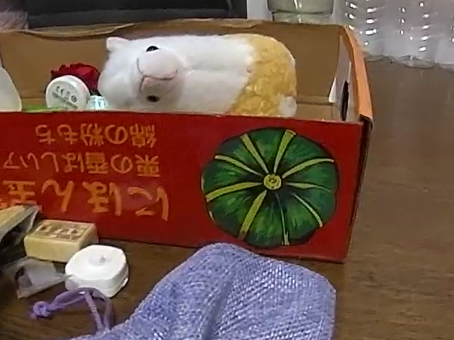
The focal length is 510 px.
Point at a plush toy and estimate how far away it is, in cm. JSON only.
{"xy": [163, 74], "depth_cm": 25.7}
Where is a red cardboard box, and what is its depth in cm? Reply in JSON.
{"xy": [273, 185], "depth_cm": 21.6}
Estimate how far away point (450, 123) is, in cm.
38.5
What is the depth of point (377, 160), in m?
0.326
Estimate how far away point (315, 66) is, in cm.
39.3
